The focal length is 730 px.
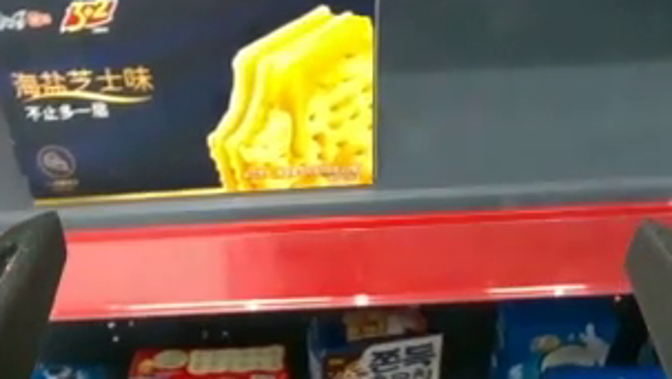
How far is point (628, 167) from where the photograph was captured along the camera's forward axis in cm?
30.6

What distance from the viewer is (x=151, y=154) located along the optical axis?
313 millimetres

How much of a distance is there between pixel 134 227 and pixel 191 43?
0.082 metres

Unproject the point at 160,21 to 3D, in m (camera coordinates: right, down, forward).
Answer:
(-0.068, -0.064, 0.285)

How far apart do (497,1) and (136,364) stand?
42.3cm

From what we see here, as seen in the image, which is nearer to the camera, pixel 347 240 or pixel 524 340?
pixel 347 240

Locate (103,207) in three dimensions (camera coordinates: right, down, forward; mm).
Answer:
(-103, 8, 314)

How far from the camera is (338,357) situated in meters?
0.579

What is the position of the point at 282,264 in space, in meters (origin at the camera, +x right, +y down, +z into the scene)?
(-0.024, 0.033, 0.316)

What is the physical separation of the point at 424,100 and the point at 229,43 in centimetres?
11.6

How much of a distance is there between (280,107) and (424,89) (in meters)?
0.099

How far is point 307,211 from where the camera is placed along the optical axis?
31.6 cm

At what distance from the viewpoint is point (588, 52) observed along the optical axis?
0.404 metres

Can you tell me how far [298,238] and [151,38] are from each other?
0.329 feet

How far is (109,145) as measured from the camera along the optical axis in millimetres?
310

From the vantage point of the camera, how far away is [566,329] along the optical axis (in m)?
0.624

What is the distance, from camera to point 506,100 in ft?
1.195

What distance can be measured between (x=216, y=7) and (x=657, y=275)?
208 millimetres

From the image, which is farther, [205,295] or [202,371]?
[202,371]

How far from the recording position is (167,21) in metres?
0.285

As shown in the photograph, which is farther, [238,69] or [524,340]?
[524,340]
